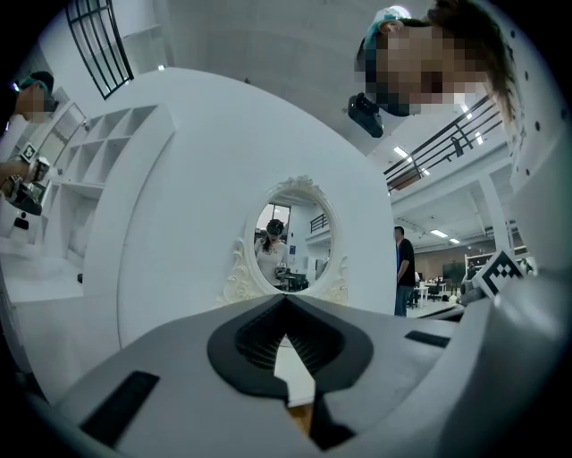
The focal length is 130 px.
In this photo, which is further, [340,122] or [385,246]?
[340,122]

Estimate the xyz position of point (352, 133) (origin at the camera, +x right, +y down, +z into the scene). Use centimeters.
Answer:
(244.4, -347.7, 399.0)

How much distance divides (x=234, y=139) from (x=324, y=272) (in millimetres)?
1014

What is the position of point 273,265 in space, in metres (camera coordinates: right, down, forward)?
(-0.060, 0.179, 0.664)

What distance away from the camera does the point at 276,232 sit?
0.708 metres

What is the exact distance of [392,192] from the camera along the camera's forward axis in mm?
2933

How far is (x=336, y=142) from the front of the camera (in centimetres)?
102.7

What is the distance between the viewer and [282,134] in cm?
88.6

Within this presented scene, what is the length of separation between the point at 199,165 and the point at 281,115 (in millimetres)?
793

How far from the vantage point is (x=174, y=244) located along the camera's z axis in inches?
22.59

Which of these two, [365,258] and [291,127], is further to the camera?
[291,127]

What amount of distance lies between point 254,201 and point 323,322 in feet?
2.329

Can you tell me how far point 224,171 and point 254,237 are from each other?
0.438m

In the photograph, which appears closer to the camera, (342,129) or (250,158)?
(250,158)

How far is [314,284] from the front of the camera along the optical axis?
691mm

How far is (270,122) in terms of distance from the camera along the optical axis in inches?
35.12

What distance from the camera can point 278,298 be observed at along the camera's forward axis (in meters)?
0.101
